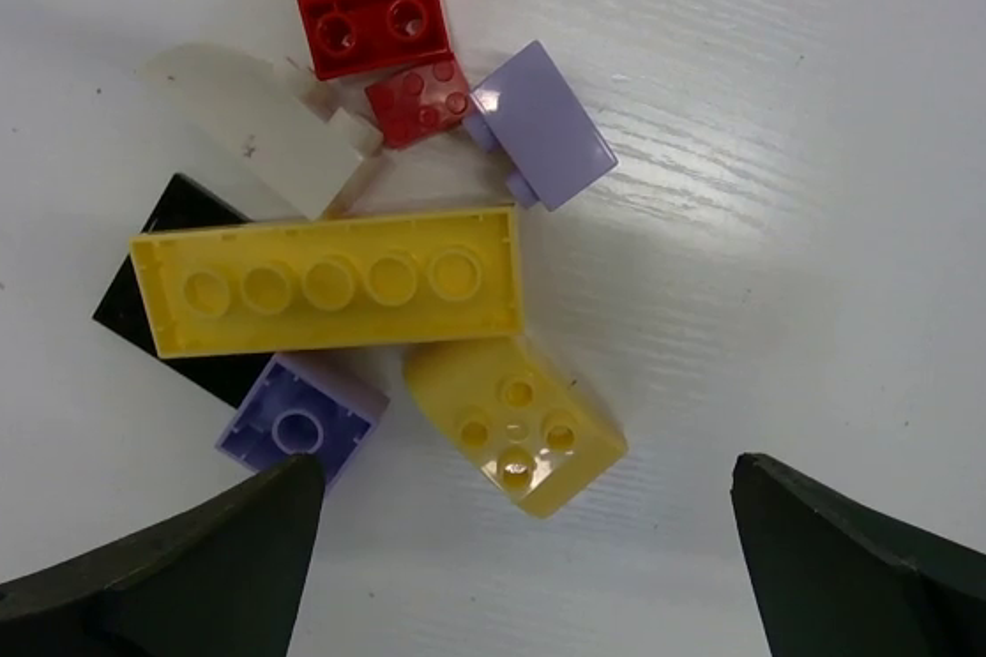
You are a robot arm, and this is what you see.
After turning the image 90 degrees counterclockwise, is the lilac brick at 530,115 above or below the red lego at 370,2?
above
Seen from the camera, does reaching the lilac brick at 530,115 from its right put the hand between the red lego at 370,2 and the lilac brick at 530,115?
no
